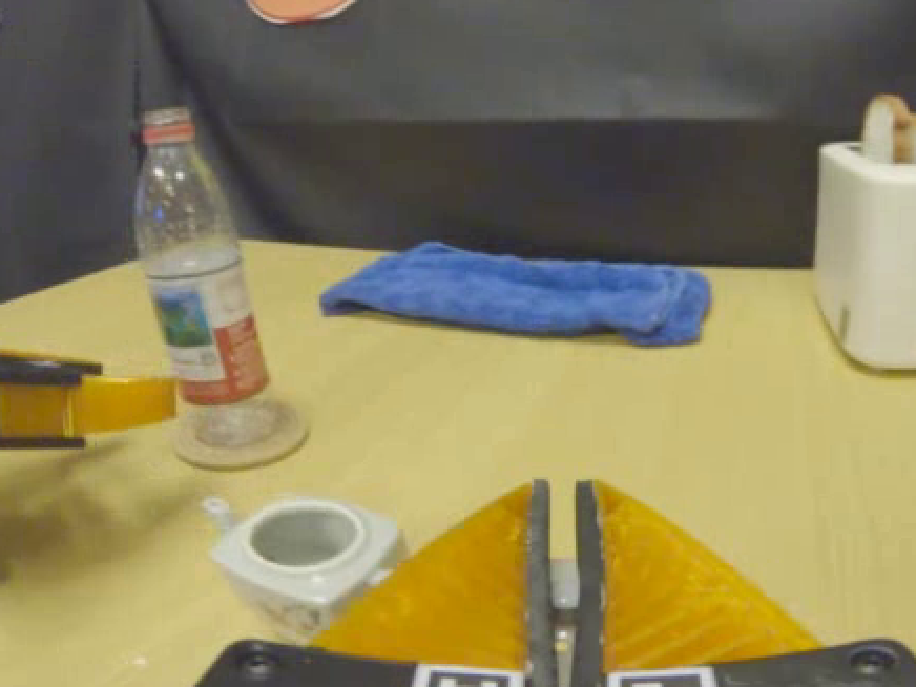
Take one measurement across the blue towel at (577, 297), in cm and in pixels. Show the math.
True span ≈ 33.1 cm
Endpoints: (351, 277), (707, 310)
Apparent span = √((707 − 351)² + (310 − 277)²) = 358 px
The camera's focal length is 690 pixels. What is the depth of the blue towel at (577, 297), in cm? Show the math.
Depth = focal length × true span / apparent span = 690 × 33.1 / 358 = 63.8 cm
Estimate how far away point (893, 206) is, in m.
0.397
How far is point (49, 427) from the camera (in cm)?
22.5
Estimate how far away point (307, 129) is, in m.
0.901
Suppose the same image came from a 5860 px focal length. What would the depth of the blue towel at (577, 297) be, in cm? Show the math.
Depth = focal length × true span / apparent span = 5860 × 33.1 / 358 = 541.8 cm
